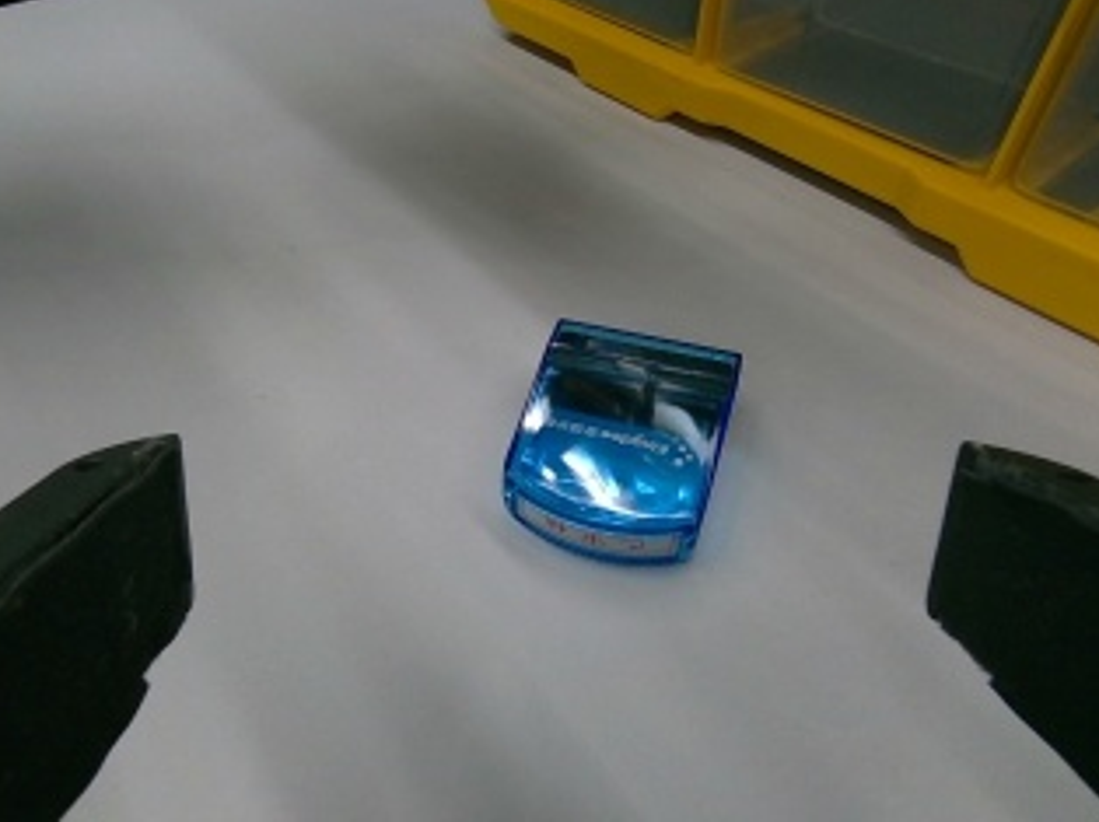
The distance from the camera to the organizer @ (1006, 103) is 22 cm.
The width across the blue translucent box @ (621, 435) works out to 5 cm.
